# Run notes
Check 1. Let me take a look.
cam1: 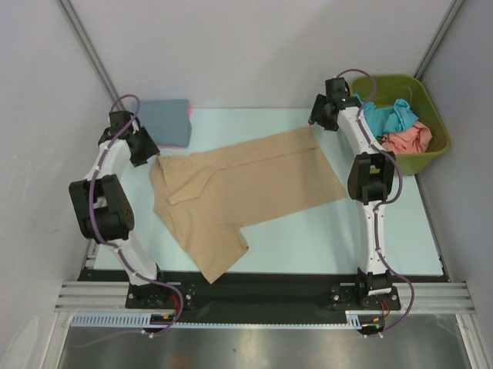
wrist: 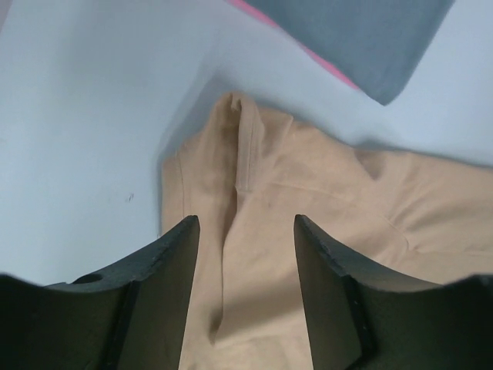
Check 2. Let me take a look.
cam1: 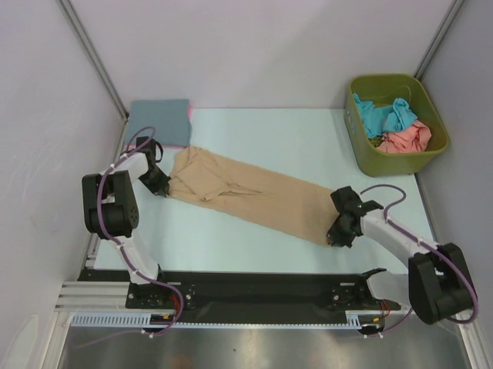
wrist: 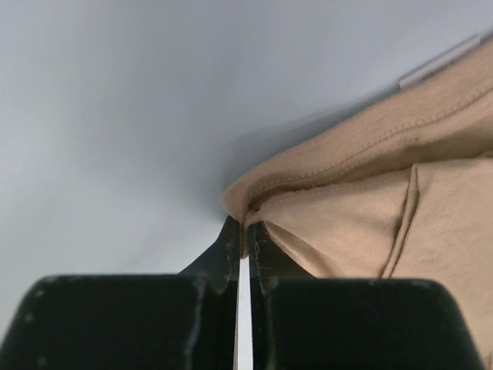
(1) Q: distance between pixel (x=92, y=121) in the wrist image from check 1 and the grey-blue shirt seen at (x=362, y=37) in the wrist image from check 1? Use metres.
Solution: 0.190
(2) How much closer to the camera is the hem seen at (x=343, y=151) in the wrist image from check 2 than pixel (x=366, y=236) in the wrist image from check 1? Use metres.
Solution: 0.164
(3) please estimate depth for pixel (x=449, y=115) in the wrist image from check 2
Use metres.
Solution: 0.109
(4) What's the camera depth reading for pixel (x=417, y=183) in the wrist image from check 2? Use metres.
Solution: 0.119
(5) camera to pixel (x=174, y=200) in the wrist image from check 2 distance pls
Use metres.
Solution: 0.135
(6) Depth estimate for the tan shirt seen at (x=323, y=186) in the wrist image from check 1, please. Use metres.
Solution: 0.255
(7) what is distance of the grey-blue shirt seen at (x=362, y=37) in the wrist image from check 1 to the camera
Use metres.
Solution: 0.202
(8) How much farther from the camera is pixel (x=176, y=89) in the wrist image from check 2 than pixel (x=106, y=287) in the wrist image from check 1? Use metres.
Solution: 0.044
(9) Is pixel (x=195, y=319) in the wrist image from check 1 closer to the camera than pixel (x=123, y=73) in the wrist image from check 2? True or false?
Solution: false
